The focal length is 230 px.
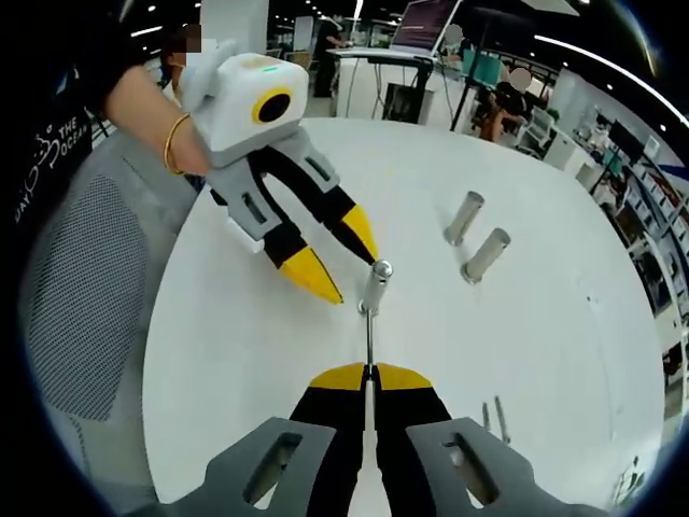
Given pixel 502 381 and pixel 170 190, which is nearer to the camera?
pixel 502 381

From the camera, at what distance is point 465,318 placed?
195 millimetres

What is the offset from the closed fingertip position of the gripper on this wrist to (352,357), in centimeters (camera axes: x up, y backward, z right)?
(-1.1, -4.2, -0.9)

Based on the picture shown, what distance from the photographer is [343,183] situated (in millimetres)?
288

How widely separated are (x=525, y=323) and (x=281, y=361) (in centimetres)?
24.6

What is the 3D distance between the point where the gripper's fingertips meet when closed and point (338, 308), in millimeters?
71

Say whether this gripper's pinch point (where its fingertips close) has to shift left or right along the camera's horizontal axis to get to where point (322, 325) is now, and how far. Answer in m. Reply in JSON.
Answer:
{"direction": "left", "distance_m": 0.034}

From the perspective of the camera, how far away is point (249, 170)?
0.135 metres

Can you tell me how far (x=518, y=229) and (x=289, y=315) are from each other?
1.083ft

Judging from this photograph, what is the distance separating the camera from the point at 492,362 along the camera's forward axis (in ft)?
0.558

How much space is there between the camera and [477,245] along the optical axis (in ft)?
0.824

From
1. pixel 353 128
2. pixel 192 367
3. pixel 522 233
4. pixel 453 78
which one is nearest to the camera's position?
pixel 192 367

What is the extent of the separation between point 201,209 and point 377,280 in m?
0.251

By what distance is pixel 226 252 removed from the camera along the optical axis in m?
0.208

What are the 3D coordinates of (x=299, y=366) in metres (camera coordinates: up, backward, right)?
(-0.079, -0.158, -0.045)

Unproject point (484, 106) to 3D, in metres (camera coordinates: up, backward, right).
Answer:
(1.524, -1.570, 1.221)

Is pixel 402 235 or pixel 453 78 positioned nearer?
pixel 402 235

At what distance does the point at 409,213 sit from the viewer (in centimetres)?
26.7

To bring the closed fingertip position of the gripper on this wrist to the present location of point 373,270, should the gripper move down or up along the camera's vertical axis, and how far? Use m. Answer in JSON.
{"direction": "up", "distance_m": 0.057}

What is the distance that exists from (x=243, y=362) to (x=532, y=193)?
1.829 feet

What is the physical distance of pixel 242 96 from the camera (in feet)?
0.270

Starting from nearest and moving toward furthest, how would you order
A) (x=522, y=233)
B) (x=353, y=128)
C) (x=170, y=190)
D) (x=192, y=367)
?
1. (x=192, y=367)
2. (x=170, y=190)
3. (x=522, y=233)
4. (x=353, y=128)

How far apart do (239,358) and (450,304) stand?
0.630 ft

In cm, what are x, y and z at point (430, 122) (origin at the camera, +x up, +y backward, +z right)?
(129.7, -174.1, 65.4)

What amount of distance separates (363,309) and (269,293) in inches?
3.27

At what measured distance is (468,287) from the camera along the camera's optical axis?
0.707ft

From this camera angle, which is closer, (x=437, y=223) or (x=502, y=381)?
(x=502, y=381)
